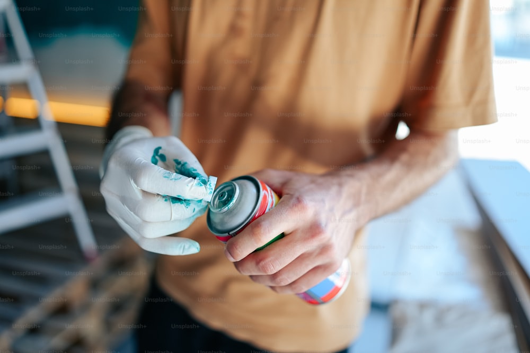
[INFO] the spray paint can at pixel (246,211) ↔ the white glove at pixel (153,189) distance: 4 in.
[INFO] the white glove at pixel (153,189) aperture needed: 4 in.
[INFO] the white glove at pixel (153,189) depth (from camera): 17 in.
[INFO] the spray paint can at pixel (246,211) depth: 17 in.
